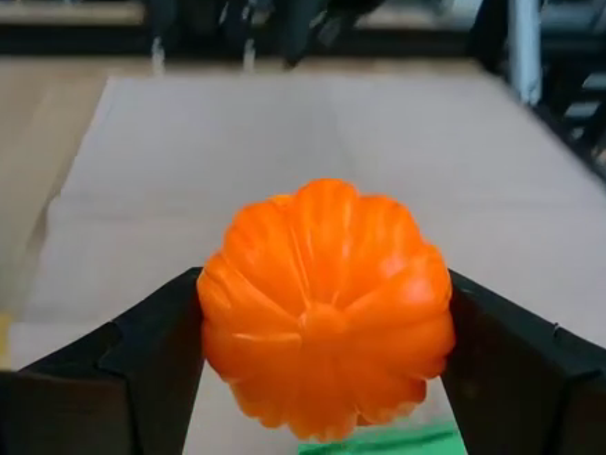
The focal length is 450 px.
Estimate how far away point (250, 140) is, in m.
0.419
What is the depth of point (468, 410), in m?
0.083
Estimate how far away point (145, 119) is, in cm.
43.5
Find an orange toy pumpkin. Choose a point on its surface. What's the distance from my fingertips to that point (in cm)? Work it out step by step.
Where the fingertips would meet: at (321, 289), depth ≈ 11.0 cm
Orange toy pumpkin: at (323, 307), depth ≈ 7.5 cm
Forward = object depth - fingertip depth = 7.5 - 11.0 = -3.5 cm
Right of the fingertips ≈ -0.3 cm
Down from the fingertips ≈ -0.3 cm
Straight-line distance = √(forward² + right² + down²) = √((-3.5)² + (-0.3)² + (-0.3)²) = 3.5 cm
